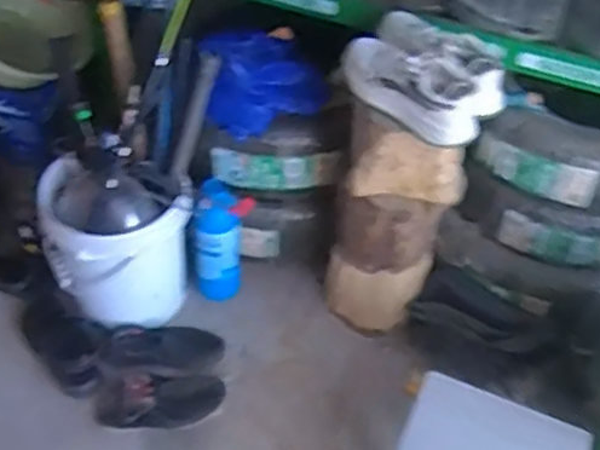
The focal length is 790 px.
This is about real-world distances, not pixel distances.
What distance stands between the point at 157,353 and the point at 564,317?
841 millimetres

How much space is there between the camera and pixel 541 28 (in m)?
1.374

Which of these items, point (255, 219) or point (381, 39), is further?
point (255, 219)

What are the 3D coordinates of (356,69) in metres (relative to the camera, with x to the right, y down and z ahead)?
(0.095, -0.262, 1.332)

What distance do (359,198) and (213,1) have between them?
1.706 ft

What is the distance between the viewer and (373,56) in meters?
1.341

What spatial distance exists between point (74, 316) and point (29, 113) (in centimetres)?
57.6

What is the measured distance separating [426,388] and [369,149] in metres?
0.429

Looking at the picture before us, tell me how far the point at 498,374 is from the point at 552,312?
16.8 centimetres

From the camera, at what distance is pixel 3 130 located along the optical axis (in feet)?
6.332

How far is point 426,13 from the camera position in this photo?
4.770 feet

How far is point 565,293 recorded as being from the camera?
1637mm

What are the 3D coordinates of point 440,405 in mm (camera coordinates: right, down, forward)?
(241, 310, 1359)

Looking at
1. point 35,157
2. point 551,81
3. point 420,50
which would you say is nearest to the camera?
point 420,50

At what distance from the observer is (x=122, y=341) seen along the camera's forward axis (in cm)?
161.9

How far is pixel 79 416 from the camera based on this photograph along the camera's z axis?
60.99 inches

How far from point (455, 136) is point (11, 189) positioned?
100.5cm

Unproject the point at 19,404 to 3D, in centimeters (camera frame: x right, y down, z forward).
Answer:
(-56.1, 36.0, 156.7)

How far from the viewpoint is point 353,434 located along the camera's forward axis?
60.33 inches

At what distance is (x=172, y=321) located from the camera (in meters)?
1.692

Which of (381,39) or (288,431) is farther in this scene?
(288,431)

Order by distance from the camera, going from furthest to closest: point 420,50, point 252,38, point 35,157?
point 35,157 > point 252,38 > point 420,50

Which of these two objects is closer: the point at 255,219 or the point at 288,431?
the point at 288,431
